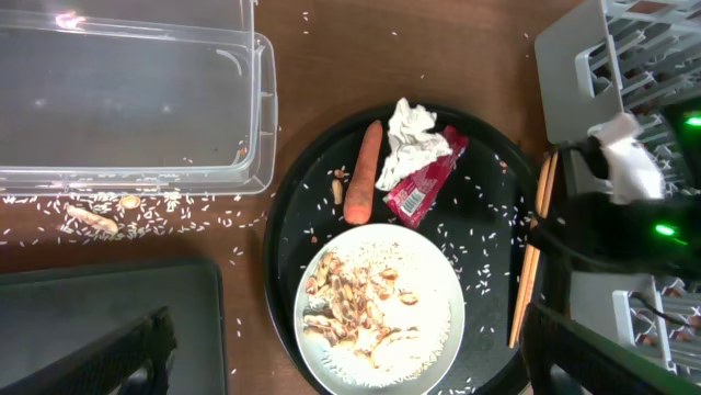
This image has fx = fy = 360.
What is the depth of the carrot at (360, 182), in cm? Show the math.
Real size ≈ 11.6 cm
Edge pixels: (355, 224), (369, 126)
Size in the image = √((369 - 355)² + (224 - 126)²) = 99 px
Depth = focal length · real size / size in the image = 360 · 11.6 / 99 = 42.2 cm
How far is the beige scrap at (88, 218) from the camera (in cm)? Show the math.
Real size ≈ 5.1 cm
Edge pixels: (67, 210), (117, 229)
Size in the image = √((117 - 67)² + (229 - 210)²) = 53 px
Depth = focal length · real size / size in the image = 360 · 5.1 / 53 = 34.6 cm
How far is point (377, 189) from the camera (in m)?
0.415
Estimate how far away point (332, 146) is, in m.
0.412
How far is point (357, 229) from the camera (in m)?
0.384
